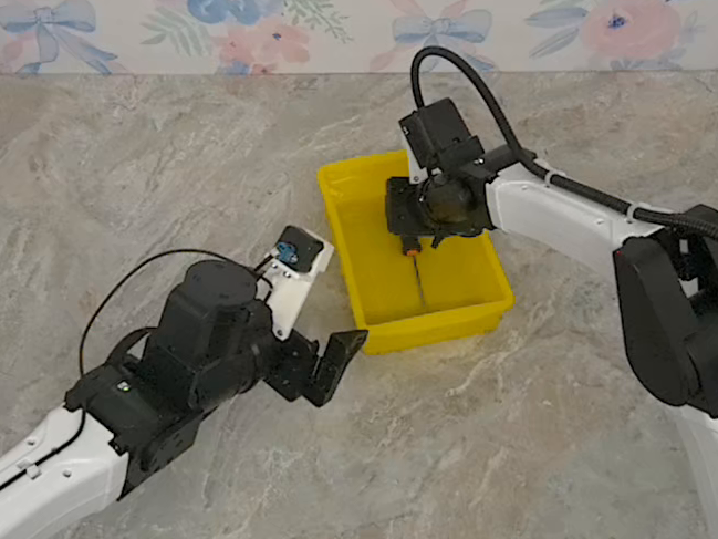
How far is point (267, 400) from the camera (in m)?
0.921
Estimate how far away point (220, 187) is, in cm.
110.6
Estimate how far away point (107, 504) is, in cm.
56.0
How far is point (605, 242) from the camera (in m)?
0.640
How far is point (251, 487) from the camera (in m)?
0.863
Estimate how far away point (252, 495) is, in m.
0.857
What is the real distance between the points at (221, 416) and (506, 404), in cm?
31.6
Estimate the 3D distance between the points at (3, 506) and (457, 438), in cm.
52.7
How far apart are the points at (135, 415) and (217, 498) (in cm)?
32.6
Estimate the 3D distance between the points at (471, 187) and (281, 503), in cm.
38.2
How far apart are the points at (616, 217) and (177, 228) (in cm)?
59.3
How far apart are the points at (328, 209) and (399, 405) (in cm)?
24.4
